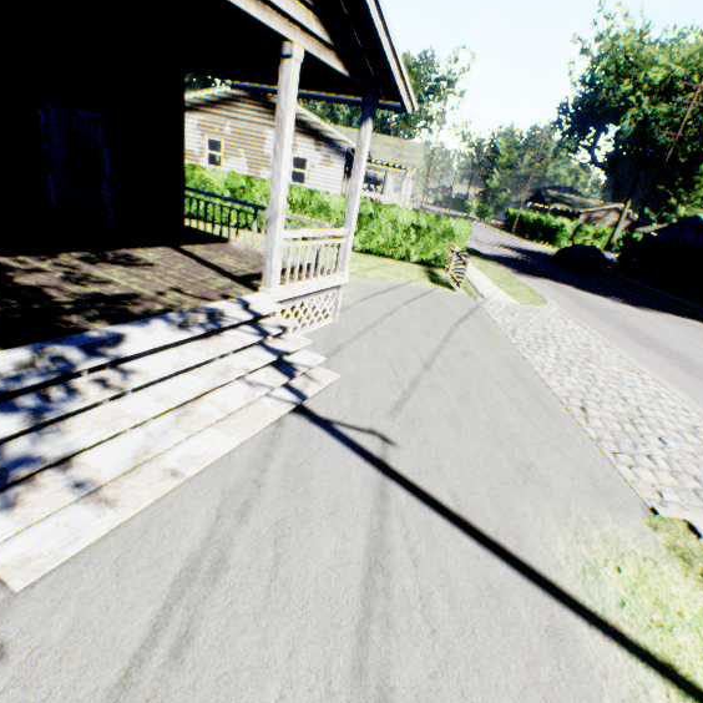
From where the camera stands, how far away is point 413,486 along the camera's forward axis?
15.1 ft

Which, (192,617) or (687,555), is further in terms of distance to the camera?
(687,555)

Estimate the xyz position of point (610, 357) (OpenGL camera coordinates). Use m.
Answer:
(6.94, -0.17, -10.54)

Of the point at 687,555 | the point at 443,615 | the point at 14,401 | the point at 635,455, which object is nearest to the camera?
the point at 443,615

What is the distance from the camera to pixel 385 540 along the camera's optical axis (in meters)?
3.82

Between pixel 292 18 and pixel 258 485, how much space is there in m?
5.76

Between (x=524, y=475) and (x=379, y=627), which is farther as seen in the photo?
(x=524, y=475)

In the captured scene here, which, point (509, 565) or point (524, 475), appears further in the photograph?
point (524, 475)

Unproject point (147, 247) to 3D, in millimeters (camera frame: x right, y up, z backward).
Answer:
(-4216, 2136, -8461)

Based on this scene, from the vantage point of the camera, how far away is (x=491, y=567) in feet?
12.2

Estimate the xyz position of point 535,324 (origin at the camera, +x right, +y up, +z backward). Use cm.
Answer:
(567, 80, -1221)

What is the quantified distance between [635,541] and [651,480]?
5.22 ft

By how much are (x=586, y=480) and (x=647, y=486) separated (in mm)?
926

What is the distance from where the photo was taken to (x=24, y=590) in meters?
2.87

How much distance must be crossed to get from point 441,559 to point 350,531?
91cm

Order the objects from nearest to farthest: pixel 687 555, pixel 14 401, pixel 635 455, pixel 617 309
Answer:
pixel 14 401 < pixel 687 555 < pixel 635 455 < pixel 617 309

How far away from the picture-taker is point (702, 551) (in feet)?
14.1

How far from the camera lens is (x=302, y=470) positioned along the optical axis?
4526mm

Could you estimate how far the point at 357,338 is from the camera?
864 cm

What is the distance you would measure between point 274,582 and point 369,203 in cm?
1615

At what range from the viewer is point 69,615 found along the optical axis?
9.09 ft

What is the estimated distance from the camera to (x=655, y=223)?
71.1 metres

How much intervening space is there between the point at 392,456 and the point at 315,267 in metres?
5.42
